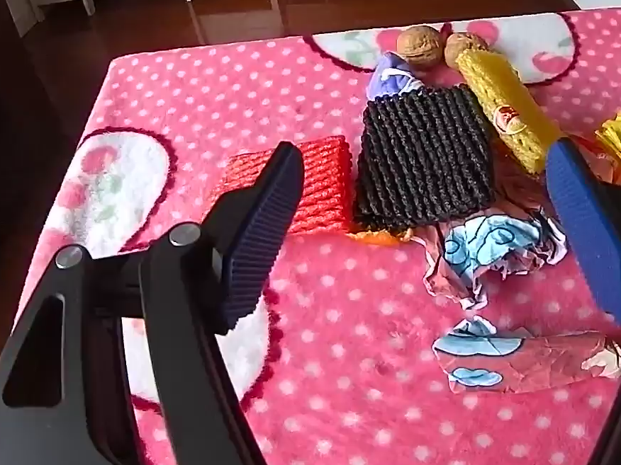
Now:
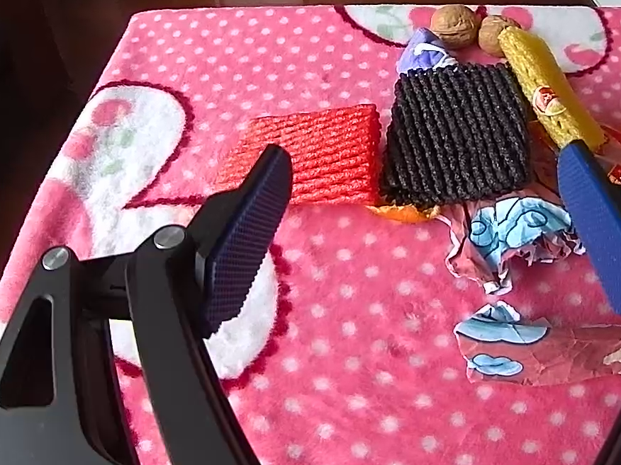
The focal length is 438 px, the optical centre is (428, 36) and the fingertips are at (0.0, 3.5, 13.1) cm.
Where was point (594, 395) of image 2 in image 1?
[578, 397]
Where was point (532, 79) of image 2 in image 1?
[491, 100]
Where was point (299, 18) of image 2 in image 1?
[270, 52]
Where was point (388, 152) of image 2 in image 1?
[359, 180]
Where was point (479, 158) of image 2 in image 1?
[445, 180]
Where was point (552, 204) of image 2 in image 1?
[519, 220]
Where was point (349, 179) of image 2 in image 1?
[323, 210]
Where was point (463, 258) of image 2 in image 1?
[439, 277]
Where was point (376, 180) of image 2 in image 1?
[349, 209]
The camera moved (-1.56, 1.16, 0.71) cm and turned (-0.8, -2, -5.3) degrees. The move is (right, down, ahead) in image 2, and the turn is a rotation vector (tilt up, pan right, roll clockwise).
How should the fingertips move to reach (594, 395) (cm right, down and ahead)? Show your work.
In image 1: (578, 397)
Lens distortion: too large to triangulate
Depth ≈ 13.7 cm
Right of the camera ≈ 7.5 cm
Down from the camera ≈ 16.3 cm
Offset = (right, down, depth) - fingertips = (7.5, 16.3, 13.7) - (0.0, 3.5, 13.1) = (7.5, 12.8, 0.6) cm
Between the fingers? no
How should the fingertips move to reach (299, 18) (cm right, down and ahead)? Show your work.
In image 1: (270, 52)
Lens distortion: small
With the camera's turn undone = (270, 52) rotated by (0.8, 2, 5.3) degrees = (287, 32)
Disparity in y = 32 - 18 = 14 px
Pixels from centre = 32 - 36 = -4 px
Depth = (focal length · move down - pixels from centre · move ahead) / disparity = (438 · 1.16 - (-4) · 0.71) / 14 = (508.08 - (-2.84)) / 14 = 510.92 / 14 = 36.5 cm
Right of the camera ≈ -11.1 cm
Down from the camera ≈ -1.5 cm
Offset = (right, down, depth) - fingertips = (-11.1, -1.5, 36.5) - (0.0, 3.5, 13.1) = (-11.1, -5.0, 23.4) cm
Between the fingers? no
